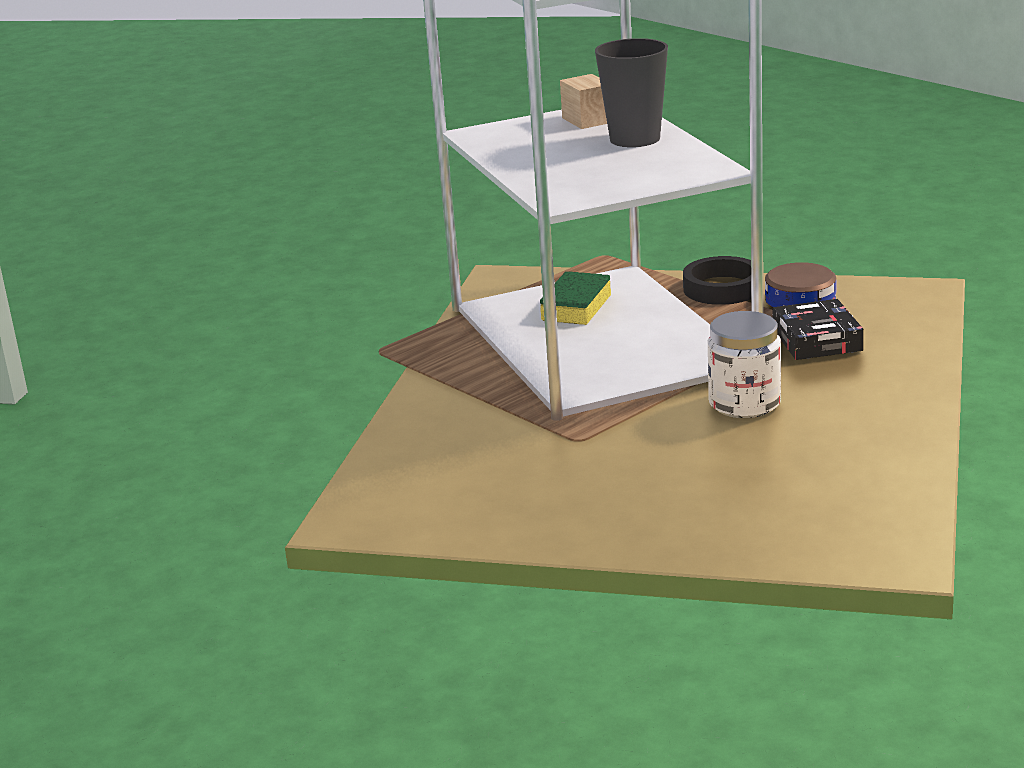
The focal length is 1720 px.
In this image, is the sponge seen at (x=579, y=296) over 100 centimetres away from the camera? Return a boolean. true
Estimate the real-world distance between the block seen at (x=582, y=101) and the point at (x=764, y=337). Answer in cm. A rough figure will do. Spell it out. thirty-nine centimetres
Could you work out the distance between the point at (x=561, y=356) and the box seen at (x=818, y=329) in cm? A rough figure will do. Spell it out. twenty-nine centimetres
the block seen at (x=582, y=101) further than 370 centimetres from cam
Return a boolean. false
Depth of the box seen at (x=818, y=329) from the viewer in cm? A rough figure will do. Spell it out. one hundred ninety-four centimetres
